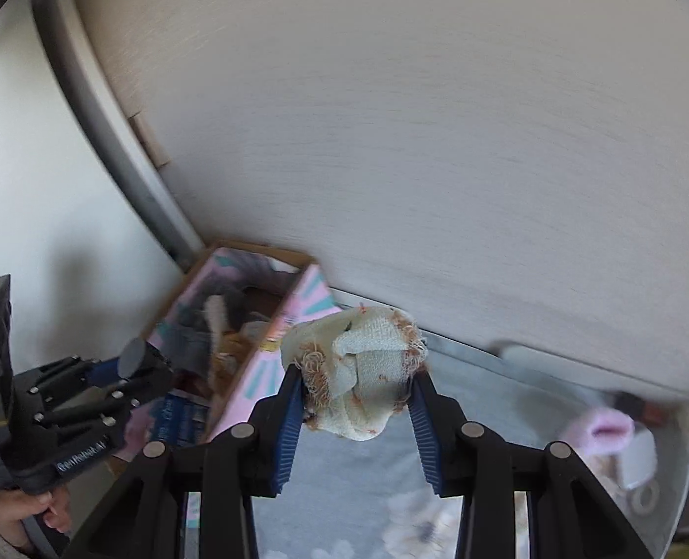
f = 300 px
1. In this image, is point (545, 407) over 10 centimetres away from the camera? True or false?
true
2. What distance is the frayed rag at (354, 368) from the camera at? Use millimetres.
~106 millimetres
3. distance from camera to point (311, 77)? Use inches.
~6.1 inches
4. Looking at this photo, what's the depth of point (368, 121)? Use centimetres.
~16.5 centimetres
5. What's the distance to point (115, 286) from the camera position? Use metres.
~0.298 metres
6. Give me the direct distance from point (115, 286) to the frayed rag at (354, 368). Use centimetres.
~34.8 centimetres
